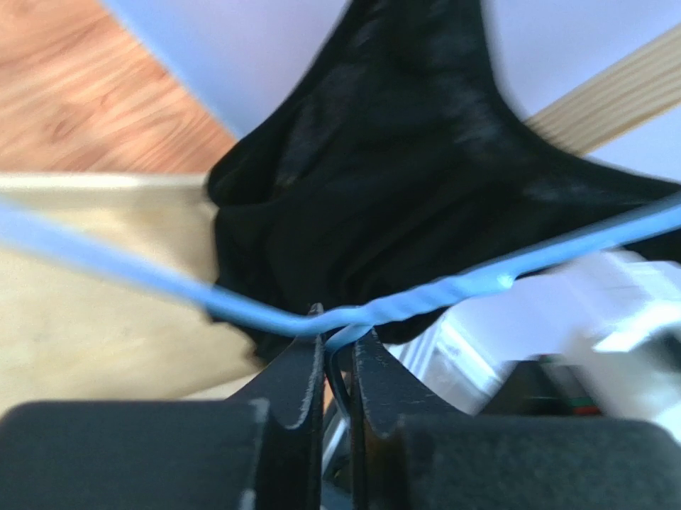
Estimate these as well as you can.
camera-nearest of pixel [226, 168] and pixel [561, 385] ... pixel [561, 385]
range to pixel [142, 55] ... 57 cm
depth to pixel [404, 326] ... 46 cm
